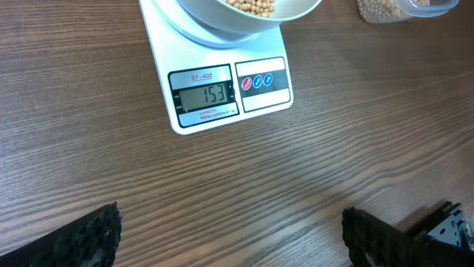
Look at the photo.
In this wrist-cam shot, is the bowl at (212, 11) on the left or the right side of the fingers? Left
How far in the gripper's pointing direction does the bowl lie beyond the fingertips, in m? 0.136 metres
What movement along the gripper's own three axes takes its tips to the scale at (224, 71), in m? Left 0.014 metres, up 0.020 metres, forward 0.185 metres
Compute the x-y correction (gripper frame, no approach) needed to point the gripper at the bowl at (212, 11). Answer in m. Left 0.019 metres, up 0.076 metres
